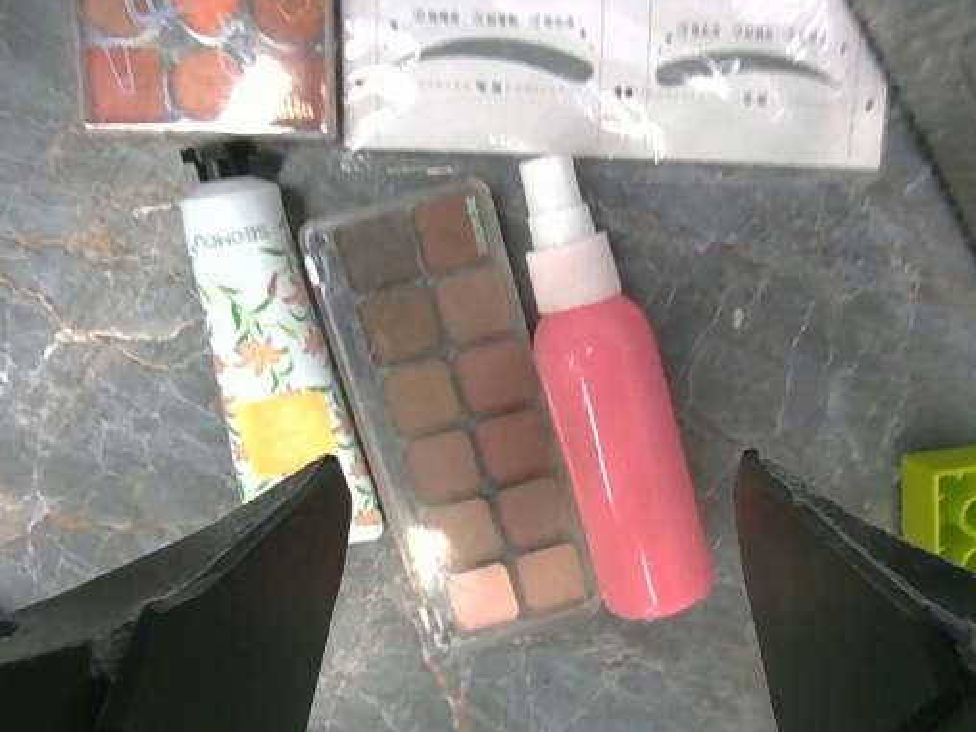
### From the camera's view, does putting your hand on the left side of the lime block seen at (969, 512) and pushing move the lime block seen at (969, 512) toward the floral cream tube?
No.

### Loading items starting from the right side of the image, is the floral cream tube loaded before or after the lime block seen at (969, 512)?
After.

